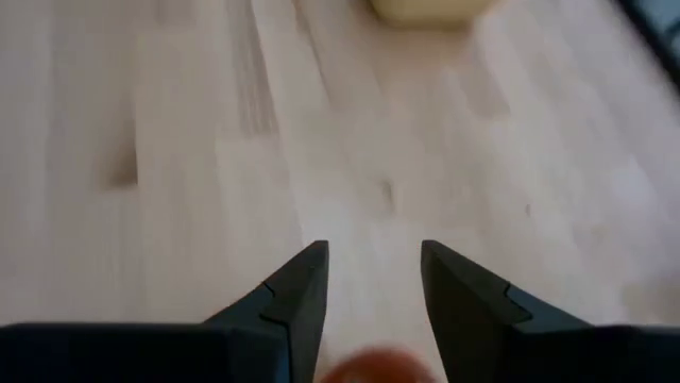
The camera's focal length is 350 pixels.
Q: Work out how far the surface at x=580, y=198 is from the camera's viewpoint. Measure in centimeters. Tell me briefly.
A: Roughly 31.9 centimeters from the viewpoint.
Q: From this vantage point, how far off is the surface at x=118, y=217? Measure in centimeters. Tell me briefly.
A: Depth: 19.9 centimeters.
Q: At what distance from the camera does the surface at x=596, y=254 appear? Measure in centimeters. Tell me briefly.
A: Estimated at 29.6 centimeters.
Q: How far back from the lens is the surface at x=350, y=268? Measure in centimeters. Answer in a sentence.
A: I'd say 22.8 centimeters.
